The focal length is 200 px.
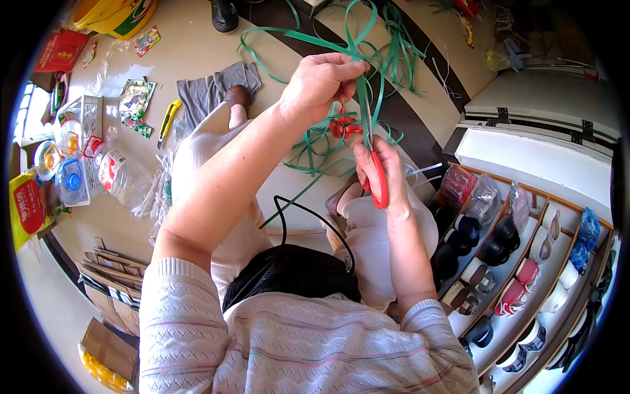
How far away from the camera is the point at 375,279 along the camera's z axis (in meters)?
0.37

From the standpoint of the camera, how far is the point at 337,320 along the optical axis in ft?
0.71

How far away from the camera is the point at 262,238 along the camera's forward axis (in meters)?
0.38

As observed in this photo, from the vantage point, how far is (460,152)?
73.5 cm

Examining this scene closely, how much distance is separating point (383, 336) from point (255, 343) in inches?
5.92

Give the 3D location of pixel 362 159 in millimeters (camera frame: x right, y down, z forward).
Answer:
(58, -41, 262)

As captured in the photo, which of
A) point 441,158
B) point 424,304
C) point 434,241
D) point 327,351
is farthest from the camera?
point 441,158

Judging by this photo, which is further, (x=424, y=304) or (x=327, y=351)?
(x=424, y=304)

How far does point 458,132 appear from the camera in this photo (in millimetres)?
785

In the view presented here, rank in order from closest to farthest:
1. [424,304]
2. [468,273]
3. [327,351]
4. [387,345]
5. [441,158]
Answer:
[327,351]
[387,345]
[424,304]
[468,273]
[441,158]

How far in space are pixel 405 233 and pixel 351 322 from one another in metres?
0.16

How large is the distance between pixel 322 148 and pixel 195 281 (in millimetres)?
594

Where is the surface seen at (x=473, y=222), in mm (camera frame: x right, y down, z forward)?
(629, 129, 636)

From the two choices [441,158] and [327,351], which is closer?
[327,351]

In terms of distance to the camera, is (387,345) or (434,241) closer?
(387,345)

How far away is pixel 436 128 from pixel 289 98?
0.86m

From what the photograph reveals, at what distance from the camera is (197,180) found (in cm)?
18.7

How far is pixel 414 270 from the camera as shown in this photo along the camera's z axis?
0.29 metres

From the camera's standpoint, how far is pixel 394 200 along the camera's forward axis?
272mm

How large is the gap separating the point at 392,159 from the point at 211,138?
0.853ft

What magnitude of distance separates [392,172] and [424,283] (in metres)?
0.21

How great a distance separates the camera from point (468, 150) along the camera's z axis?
707 millimetres

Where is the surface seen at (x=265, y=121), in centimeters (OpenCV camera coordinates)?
(-5.4, -7.0, 19.3)
